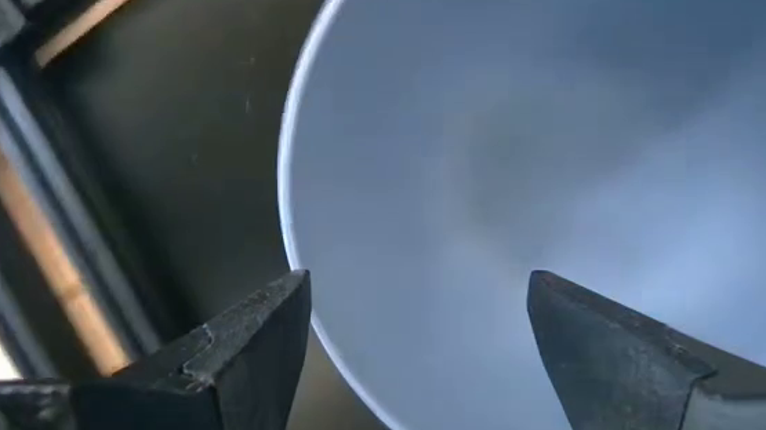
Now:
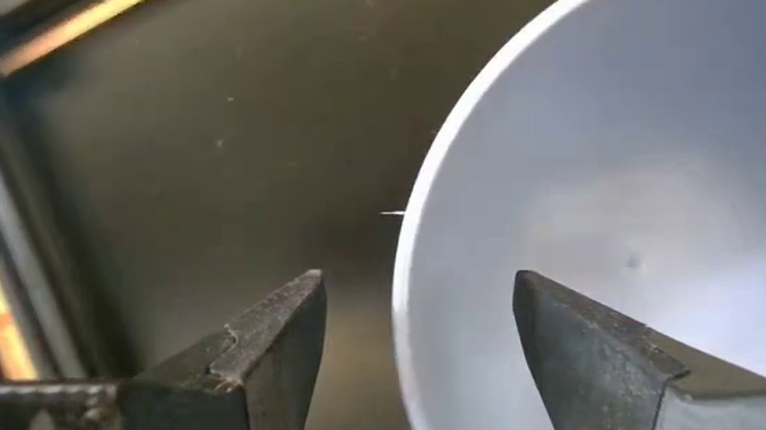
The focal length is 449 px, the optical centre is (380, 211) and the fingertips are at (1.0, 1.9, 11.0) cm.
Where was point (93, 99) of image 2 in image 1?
[125, 80]
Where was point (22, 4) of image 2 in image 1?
out of view
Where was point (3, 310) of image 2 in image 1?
[74, 281]
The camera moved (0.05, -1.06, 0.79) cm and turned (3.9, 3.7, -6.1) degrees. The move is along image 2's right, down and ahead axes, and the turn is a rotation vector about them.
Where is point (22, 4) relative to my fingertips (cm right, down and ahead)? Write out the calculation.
In image 1: out of view, so can't triangulate
Depth by eye ≈ 16.7 cm
Right of the camera ≈ -13.5 cm
Down from the camera ≈ -7.8 cm
From the fingertips = (right, down, depth) - fingertips = (-13.5, -7.8, 16.7) - (1.0, 1.9, 11.0) = (-14.5, -9.7, 5.7) cm
Between the fingers? no
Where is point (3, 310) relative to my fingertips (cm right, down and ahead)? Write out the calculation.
In image 1: (74, 281)
Lens distortion: small
With the camera's turn undone = (74, 281) rotated by (-3.9, -3.7, 6.1) degrees = (18, 280)
Shift in y = 280 - 310 = -30 px
Pixels from centre = 280 - 211 = 69 px
Depth = (focal length · move down - pixels from centre · move ahead) / shift = (449 · (-1.06) - 69 · 0.79) / (-30) = (-475.94 - 54.51) / (-30) = -530.45 / (-30) = 17.7 cm
Right of the camera ≈ -15.1 cm
Down from the camera ≈ 4.0 cm
From the fingertips = (right, down, depth) - fingertips = (-15.1, 4.0, 17.7) - (1.0, 1.9, 11.0) = (-16.1, 2.1, 6.7) cm
Between the fingers? no
